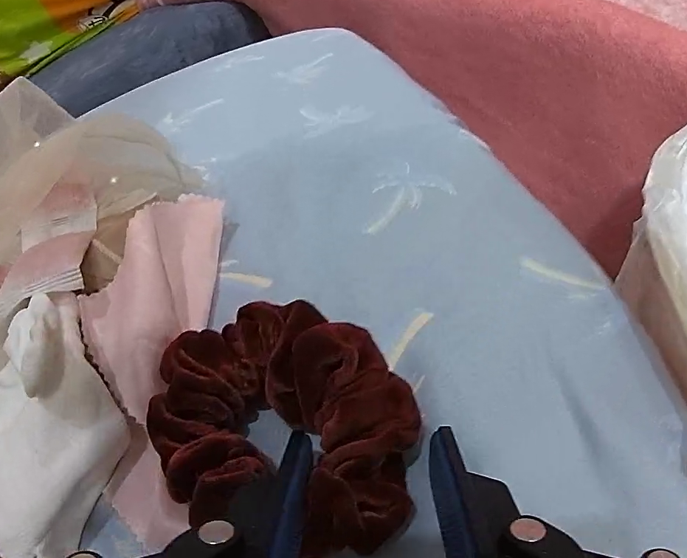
**Question:** Distance between pixel [91, 201] and pixel [657, 32] please
(in cm) No need to be exact.
**Answer:** 35 centimetres.

**Question:** Pixel [278, 280] is how far from pixel [428, 214], in cm? No need to be exact.
**Answer:** 7 centimetres.

**Question:** From this vantage point, how far off is pixel [294, 250], in cm? No need to be exact.
**Answer:** 19 centimetres.

**Question:** How far back from the lens is pixel [657, 32], in cm? No need to be exact.
**Answer:** 22 centimetres.

**Question:** Could you estimate how far pixel [91, 201] is from the camera, in cm? No need to be exact.
**Answer:** 18 centimetres.

**Question:** Please report the distance between the lens and pixel [278, 280]. (in cm) No need to be exact.
**Answer:** 18 centimetres.

**Question:** From where this photo was taken, how far away is pixel [540, 404], in cm? No need to be exact.
**Answer:** 12 centimetres.

